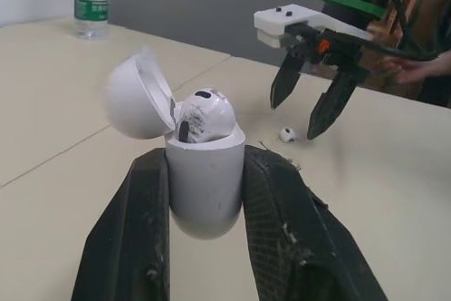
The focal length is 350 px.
If a pan meant to centre the lid @ <139, 102> went the right way but far too far, which edge of the view would the lid @ <139, 102> drift toward, left or right?
right
If a detector's box for the lid @ <139, 102> landed squarely on the earbud @ <207, 120>, is the box displaced to the left or right of where it belongs?
right
